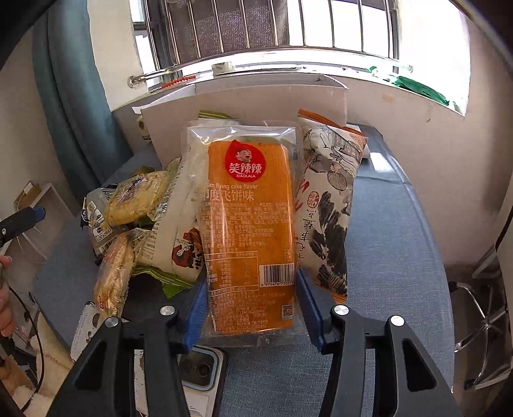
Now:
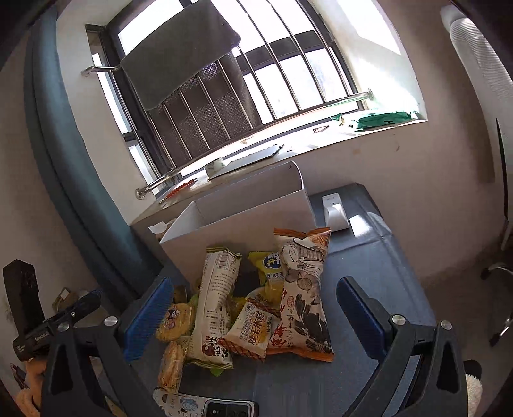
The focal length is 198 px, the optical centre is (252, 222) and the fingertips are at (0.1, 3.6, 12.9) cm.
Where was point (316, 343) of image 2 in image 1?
[332, 274]
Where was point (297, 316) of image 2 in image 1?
[318, 224]
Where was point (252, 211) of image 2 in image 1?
[271, 88]
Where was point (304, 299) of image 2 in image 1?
[334, 202]
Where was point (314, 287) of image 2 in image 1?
[348, 189]
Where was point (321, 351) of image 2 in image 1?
[332, 289]
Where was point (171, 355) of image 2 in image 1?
[115, 258]
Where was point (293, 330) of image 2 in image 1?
[307, 245]
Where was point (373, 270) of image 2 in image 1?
[395, 211]
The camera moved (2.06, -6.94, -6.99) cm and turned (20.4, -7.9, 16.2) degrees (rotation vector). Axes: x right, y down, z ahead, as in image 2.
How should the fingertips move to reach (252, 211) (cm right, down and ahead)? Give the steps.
Match in image 1: (271, 88)
Lens distortion: too large to triangulate
Estimated depth ≈ 29.9 cm
Right of the camera ≈ -0.1 cm
Down from the camera ≈ -1.5 cm
From the fingertips = (right, down, depth) - fingertips = (-0.1, -1.5, 29.9) - (0.1, 3.6, 12.9) = (-0.2, -5.1, 17.0) cm
If I closed now, would that point be between the fingertips? no
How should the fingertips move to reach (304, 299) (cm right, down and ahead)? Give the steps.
Match in image 1: (334, 202)
Lens distortion: small
With the camera's turn undone = (334, 202) rotated by (-20.4, 7.9, -16.2) degrees = (369, 245)
Disparity in x = 369 - 304 = 65 px
Pixels from centre = 369 - 252 = 117 px
Depth = (focal length · move right - pixels from centre · move ahead) / disparity = (198 · 2.06 - 117 · (-6.99)) / 65 = (407.88 - (-817.83)) / 65 = 1225.71 / 65 = 18.9 cm
Right of the camera ≈ 5.4 cm
Down from the camera ≈ 8.1 cm
From the fingertips = (right, down, depth) - fingertips = (5.4, 8.1, 18.9) - (0.1, 3.6, 12.9) = (5.3, 4.5, 6.0) cm
If I closed now, would that point be between the fingertips? no
